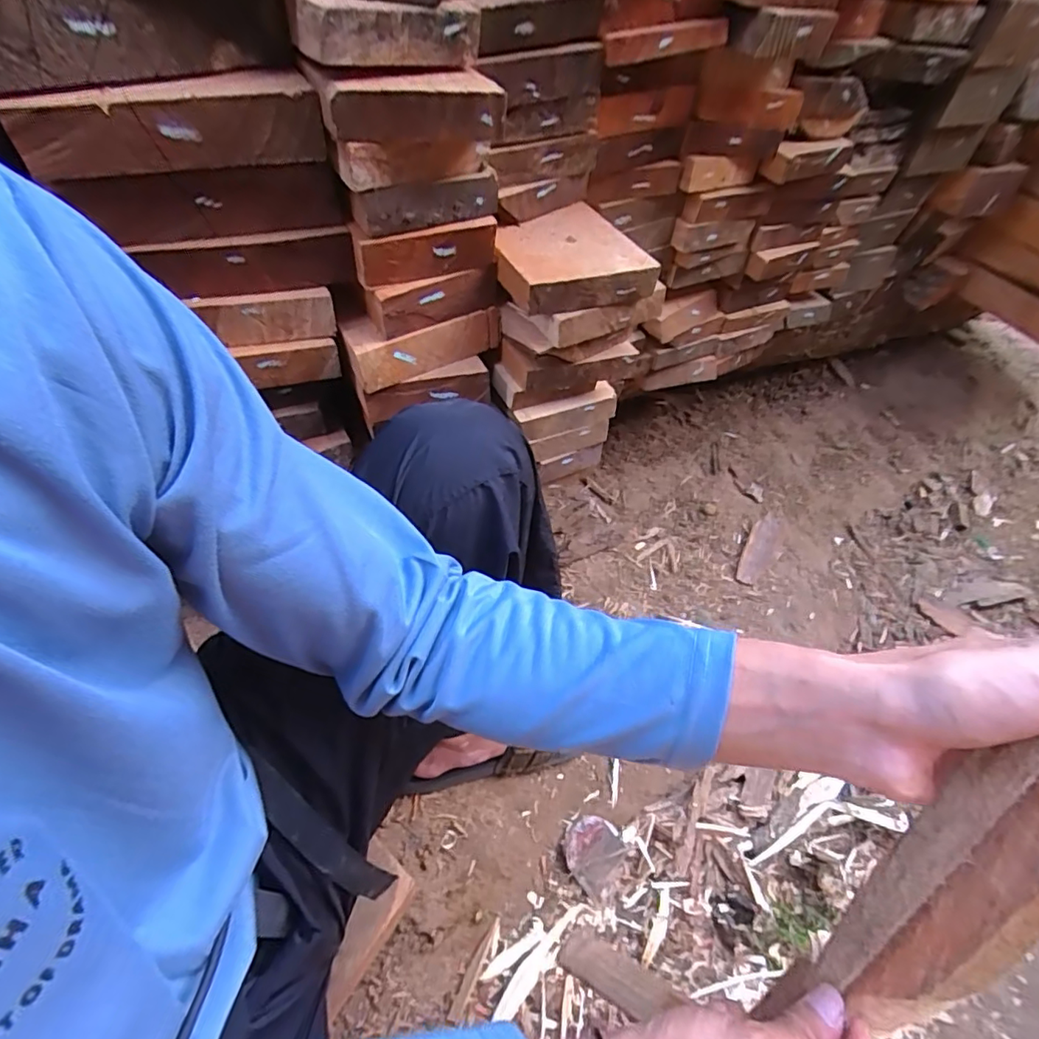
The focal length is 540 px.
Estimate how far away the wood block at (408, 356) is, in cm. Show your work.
Edges: (348, 361), (497, 318)
Physical size ≈ 14.9 cm
Size in the image = √((497 - 348)² + (361 - 318)²) = 155 px
Depth = focal length · physical size / size in the image = 540 · 14.9 / 155 = 51.9 cm
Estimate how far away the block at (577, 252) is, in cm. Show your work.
Edges: (496, 264), (658, 264)
Physical size ≈ 15.1 cm
Size in the image = 658 - 496 = 162 px
Depth = focal length · physical size / size in the image = 540 · 15.1 / 162 = 50.3 cm
